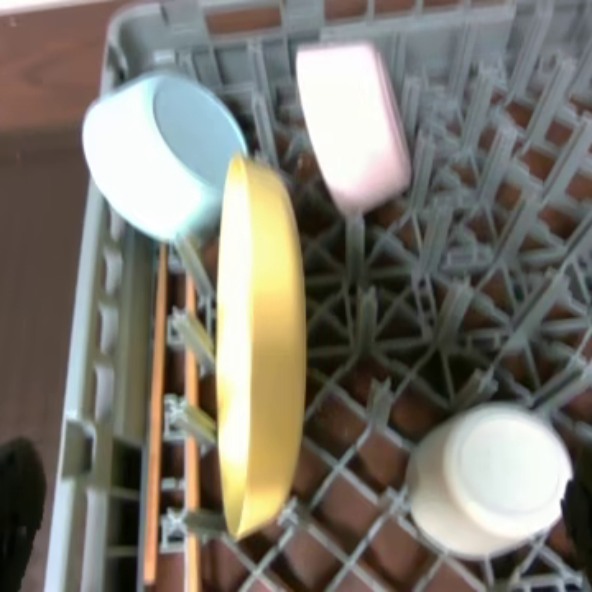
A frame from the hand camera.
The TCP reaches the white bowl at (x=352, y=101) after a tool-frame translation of 2.9 centimetres to the right, 4.3 centimetres up and 27.0 centimetres forward.
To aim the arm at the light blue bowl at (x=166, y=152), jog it 8.4 centimetres to the left and 1.4 centimetres up.
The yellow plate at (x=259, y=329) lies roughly 9.8 centimetres from the fingertips.
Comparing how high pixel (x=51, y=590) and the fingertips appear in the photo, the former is lower.
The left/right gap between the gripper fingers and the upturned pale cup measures 8.4 centimetres to the right.
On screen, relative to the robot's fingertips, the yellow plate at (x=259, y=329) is higher.
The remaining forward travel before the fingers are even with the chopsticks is 22.0 centimetres.
